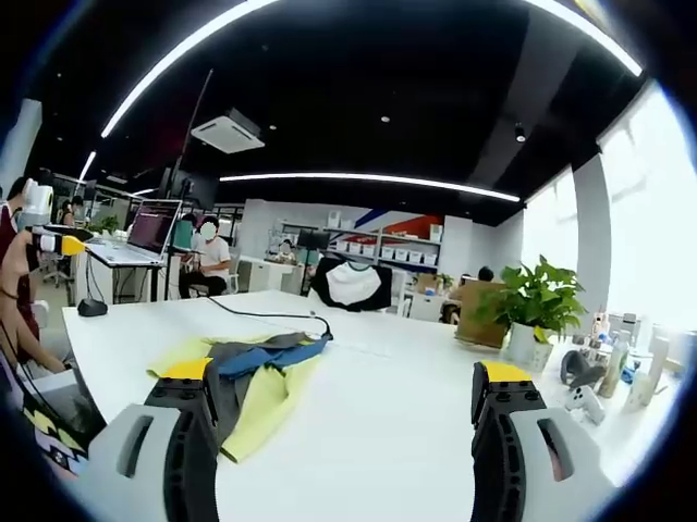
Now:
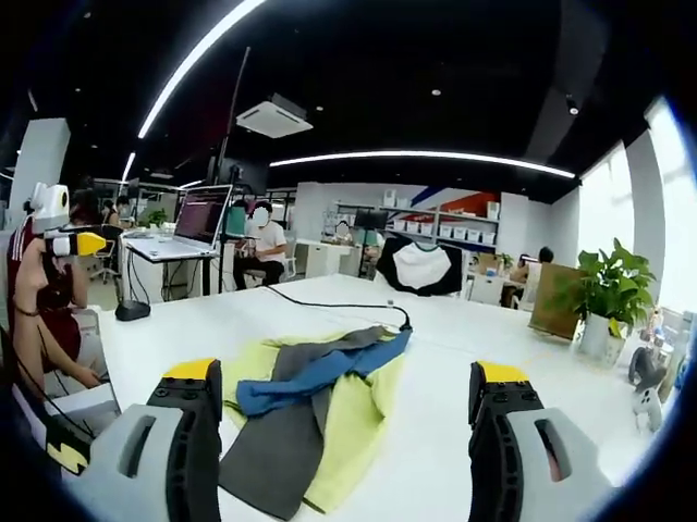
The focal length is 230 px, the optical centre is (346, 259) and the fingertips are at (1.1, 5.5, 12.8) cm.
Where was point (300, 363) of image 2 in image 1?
[228, 356]
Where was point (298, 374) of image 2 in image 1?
[226, 363]
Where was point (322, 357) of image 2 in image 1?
[247, 351]
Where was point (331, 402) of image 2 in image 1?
[250, 385]
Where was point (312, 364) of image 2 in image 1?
[237, 357]
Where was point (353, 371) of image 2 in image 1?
[271, 363]
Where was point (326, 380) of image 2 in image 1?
[247, 368]
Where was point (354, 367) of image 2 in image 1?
[272, 360]
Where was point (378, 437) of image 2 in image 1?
[285, 413]
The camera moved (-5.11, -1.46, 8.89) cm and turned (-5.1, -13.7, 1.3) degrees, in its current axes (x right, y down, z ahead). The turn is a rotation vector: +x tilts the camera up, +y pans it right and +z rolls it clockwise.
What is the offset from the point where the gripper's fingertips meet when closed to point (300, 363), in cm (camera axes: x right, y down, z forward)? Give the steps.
Match in image 1: (228, 356)
Lens distortion: too large to triangulate
Estimated depth ≈ 34.4 cm
Right of the camera ≈ -7.6 cm
Down from the camera ≈ 17.0 cm
From the fingertips = (right, down, depth) − fingertips = (-7.6, 17.0, 34.4) − (1.1, 5.5, 12.8) = (-8.7, 11.5, 21.6) cm
Between the fingers? no
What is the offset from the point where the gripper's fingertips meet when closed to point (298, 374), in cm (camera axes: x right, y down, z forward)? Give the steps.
Match in image 1: (226, 363)
Lens distortion: too large to triangulate
Estimated depth ≈ 31.0 cm
Right of the camera ≈ -7.1 cm
Down from the camera ≈ 17.3 cm
From the fingertips = (right, down, depth) − fingertips = (-7.1, 17.3, 31.0) − (1.1, 5.5, 12.8) = (-8.2, 11.8, 18.2) cm
Between the fingers? no
